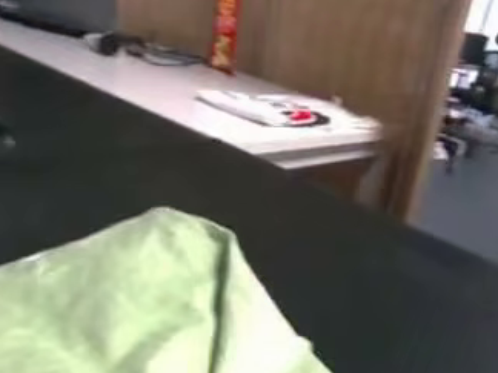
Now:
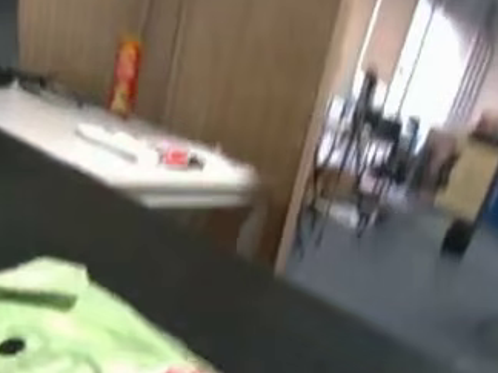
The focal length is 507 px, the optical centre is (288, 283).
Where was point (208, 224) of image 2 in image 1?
[325, 181]
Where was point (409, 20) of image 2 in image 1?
out of view
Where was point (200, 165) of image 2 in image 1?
[325, 122]
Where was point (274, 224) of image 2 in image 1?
[397, 177]
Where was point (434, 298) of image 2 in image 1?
out of view
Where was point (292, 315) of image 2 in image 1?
out of view
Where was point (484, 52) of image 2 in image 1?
out of view
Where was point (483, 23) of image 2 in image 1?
out of view
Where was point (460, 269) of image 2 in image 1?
out of view
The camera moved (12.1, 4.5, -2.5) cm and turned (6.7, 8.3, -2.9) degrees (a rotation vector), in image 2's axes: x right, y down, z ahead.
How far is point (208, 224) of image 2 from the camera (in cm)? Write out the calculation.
Same point in image 1: (325, 181)
Lens distortion: small
Corrected for the turn = (325, 181) rotated by (-6.7, -8.3, 2.9) degrees = (255, 242)
Parallax in x = 255 - 208 = 47 px
Pixels from centre = 255 - 288 = -33 px
Depth = (focal length * move right - pixels from centre * move ahead) / parallax = (507 * 12.1 - (-33) * (-2.5)) / 47 = (6134.7 - 82.5) / 47 = 6052.2 / 47 = 128.8 cm
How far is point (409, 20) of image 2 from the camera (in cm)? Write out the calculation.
Same point in image 1: out of view, so can't triangulate
Estimated depth ~ 626.8 cm
